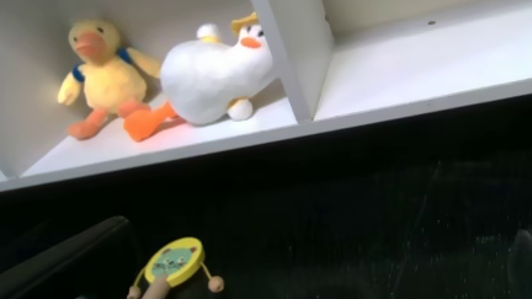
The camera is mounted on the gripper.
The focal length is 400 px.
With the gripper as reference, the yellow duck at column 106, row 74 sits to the left.
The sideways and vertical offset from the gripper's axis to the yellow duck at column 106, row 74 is 25.2 cm left and 10.8 cm down.
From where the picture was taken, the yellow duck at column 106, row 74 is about 44.5 cm away.
